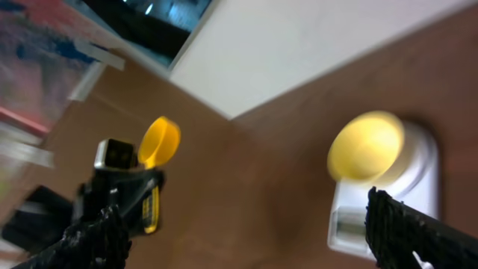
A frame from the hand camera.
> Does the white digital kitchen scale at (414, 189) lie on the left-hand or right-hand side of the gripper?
Right
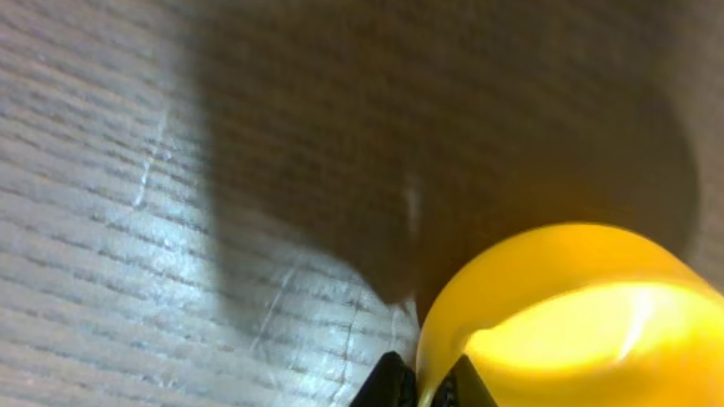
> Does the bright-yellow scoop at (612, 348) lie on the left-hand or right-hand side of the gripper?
Right
